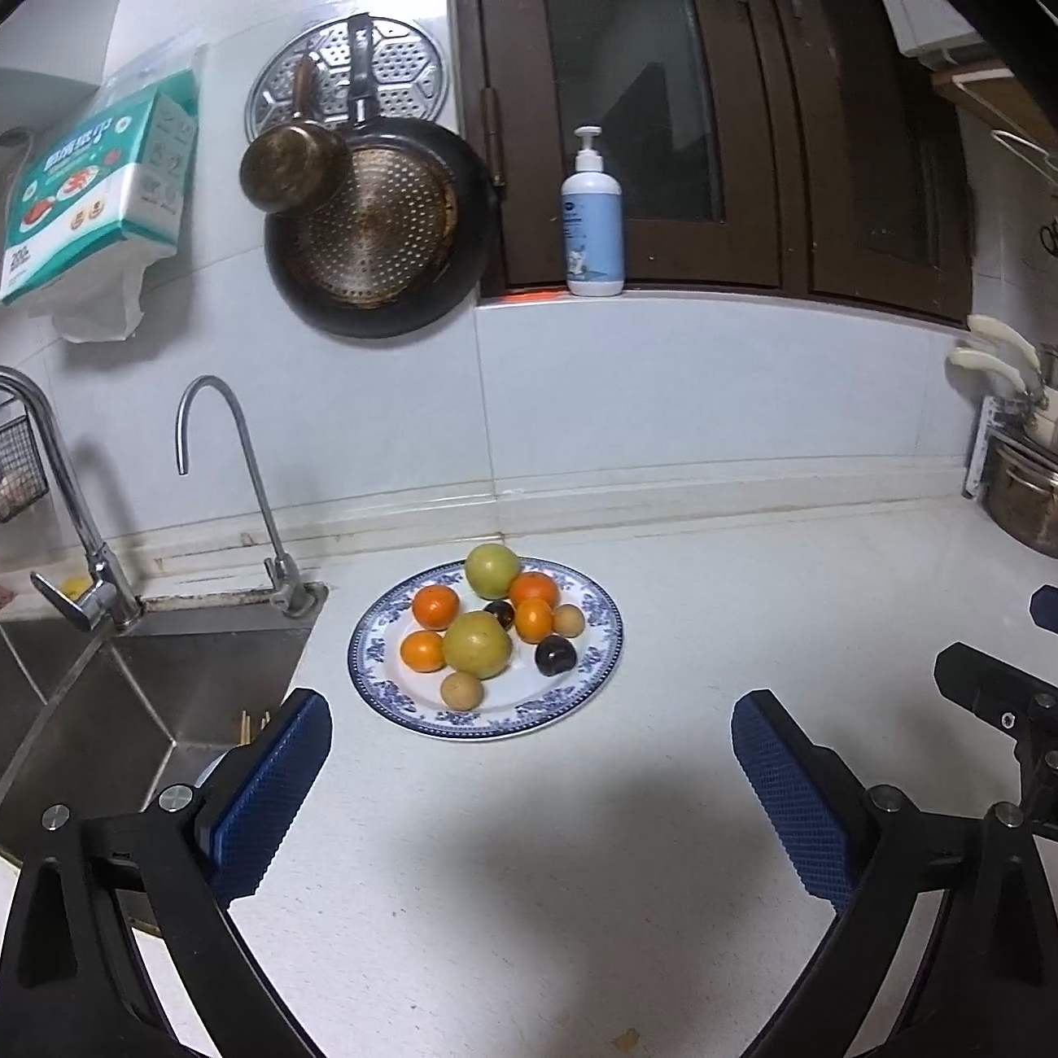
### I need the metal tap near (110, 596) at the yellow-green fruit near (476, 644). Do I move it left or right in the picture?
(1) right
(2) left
(1) right

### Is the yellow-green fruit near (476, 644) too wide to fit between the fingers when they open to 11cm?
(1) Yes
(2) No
(2) No

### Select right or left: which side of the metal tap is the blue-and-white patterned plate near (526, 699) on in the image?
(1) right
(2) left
(1) right

